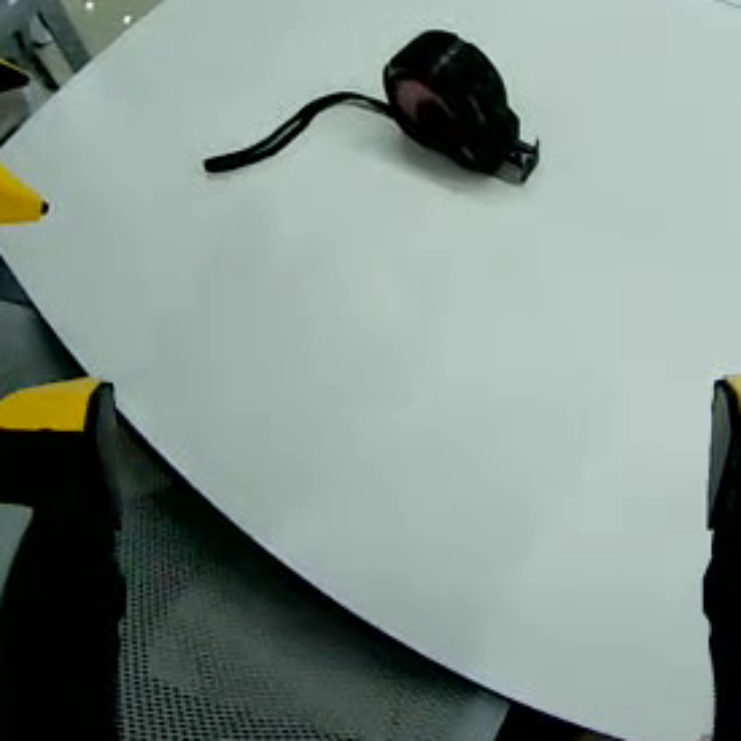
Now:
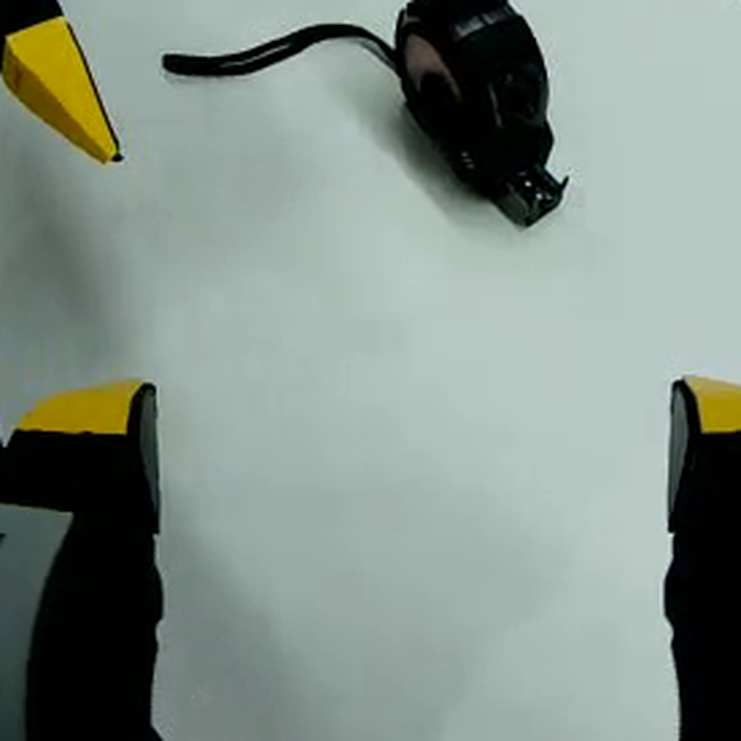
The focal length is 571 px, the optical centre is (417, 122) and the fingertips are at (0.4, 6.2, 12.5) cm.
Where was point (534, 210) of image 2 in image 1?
[524, 169]
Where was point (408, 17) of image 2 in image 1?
[393, 69]
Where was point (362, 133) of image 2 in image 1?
[381, 163]
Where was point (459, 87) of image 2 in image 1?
[448, 105]
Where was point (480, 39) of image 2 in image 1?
[451, 67]
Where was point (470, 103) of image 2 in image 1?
[459, 113]
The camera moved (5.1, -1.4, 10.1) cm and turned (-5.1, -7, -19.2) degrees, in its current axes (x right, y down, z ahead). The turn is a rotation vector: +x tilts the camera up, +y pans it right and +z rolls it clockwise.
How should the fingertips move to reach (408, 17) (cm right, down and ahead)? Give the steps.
Match in image 1: (393, 69)
Lens distortion: small
With the camera's turn undone = (393, 69) rotated by (5.1, 7, 19.2) degrees = (489, 24)
Shift in x = 489 - 408 = 81 px
Pixels from centre = 489 - 417 = 72 px
Depth = (focal length × move right - pixels from centre × move ahead) / shift = (571 × 5.1 - 72 × 10.1) / 81 = (2912.1 - 727.2) / 81 = 2184.9 / 81 = 27.0 cm
Right of the camera = (x - centre x) × depth / focal length = (408 - 417) × 27.0 / 571 = -0.4 cm
Down from the camera = (y - centre y) × depth / focal length = (17 - 122) × 27.0 / 571 = -5.0 cm
Offset = (right, down, depth) - fingertips = (-0.4, -5.0, 27.0) - (0.4, 6.2, 12.5) = (-0.8, -11.2, 14.5) cm
Between the fingers? no
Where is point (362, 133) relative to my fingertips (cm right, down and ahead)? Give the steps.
Match in image 1: (381, 163)
Lens distortion: small
With the camera's turn undone = (381, 163) rotated by (5.1, 7, 19.2) degrees = (447, 110)
Shift in x = 447 - 362 = 85 px
Pixels from centre = 447 - 417 = 30 px
Depth = (focal length × move right - pixels from centre × move ahead) / shift = (571 × 5.1 - 30 × 10.1) / 85 = (2912.1 - 303) / 85 = 2609.1 / 85 = 30.7 cm
Right of the camera = (x - centre x) × depth / focal length = (362 - 417) × 30.7 / 571 = -3.0 cm
Down from the camera = (y - centre y) × depth / focal length = (133 - 122) × 30.7 / 571 = 0.6 cm
Offset = (right, down, depth) - fingertips = (-3.0, 0.6, 30.7) - (0.4, 6.2, 12.5) = (-3.4, -5.6, 18.2) cm
Between the fingers? no
